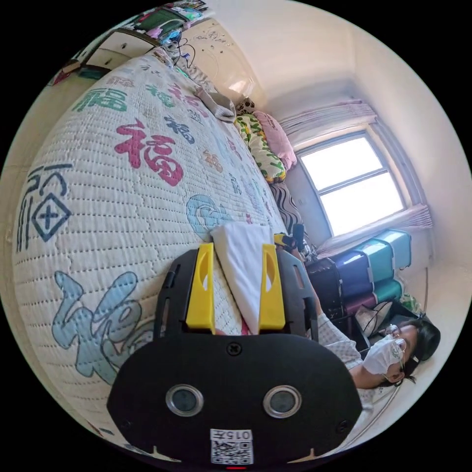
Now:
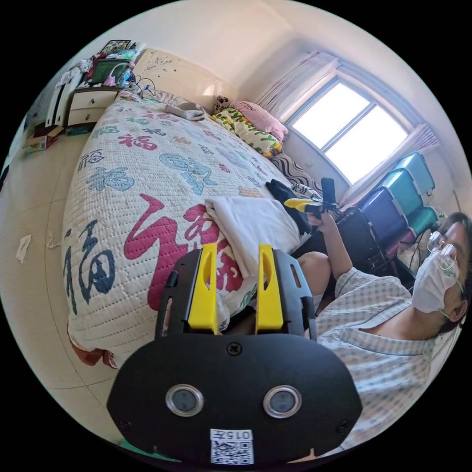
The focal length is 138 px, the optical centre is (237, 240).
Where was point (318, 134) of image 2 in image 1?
[322, 177]
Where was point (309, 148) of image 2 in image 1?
[308, 186]
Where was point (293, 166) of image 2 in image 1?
[289, 201]
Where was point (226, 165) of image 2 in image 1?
[250, 214]
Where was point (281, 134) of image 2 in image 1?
[289, 164]
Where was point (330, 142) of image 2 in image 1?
[329, 188]
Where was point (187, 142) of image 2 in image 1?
[218, 168]
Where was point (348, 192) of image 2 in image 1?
[328, 242]
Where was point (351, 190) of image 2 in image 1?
[332, 241]
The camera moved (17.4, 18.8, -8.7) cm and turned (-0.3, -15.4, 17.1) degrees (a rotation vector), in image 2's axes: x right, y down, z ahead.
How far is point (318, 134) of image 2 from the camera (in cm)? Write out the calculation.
In image 1: (322, 177)
Lens distortion: too large to triangulate
Depth ≈ 152.3 cm
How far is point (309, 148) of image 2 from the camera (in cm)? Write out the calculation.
In image 1: (308, 186)
Lens distortion: too large to triangulate
Depth ≈ 156.8 cm
